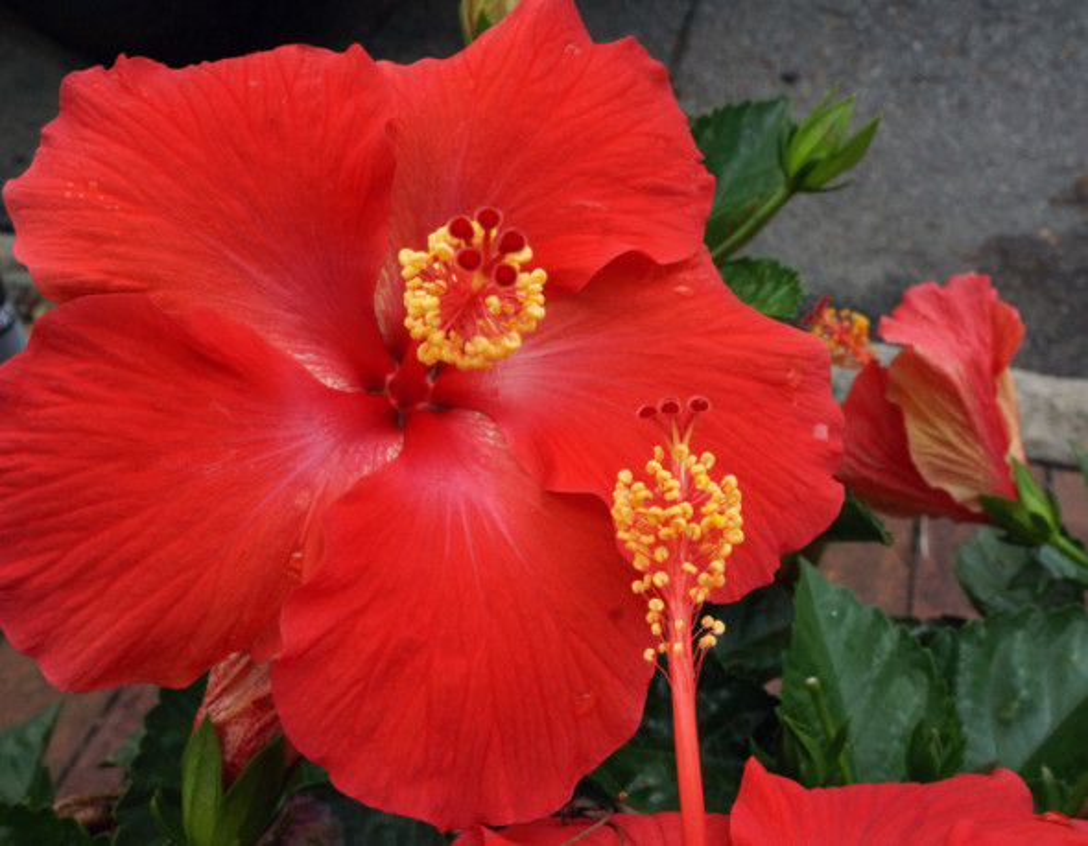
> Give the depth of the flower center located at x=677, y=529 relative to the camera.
Roughly 30.3 cm.
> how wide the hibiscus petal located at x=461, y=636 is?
Roughly 6.9 cm.
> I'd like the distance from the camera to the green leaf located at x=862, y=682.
Roughly 37.7 cm.
